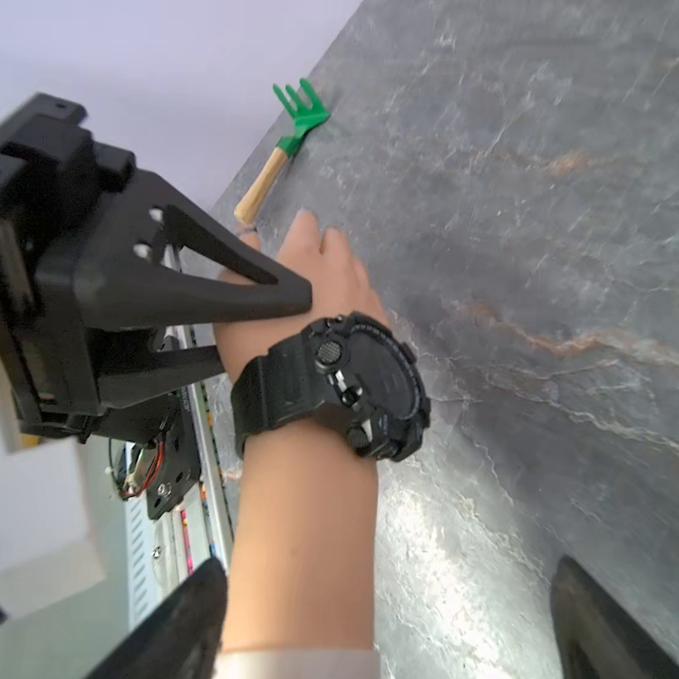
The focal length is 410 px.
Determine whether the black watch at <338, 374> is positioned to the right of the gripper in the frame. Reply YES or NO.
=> NO
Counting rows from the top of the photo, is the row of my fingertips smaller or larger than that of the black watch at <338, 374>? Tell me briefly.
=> The row number is larger for the fingertips.
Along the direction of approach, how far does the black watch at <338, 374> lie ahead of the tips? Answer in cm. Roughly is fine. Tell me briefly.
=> The approach-axis offset between the TCP and the black watch at <338, 374> is 6 cm.
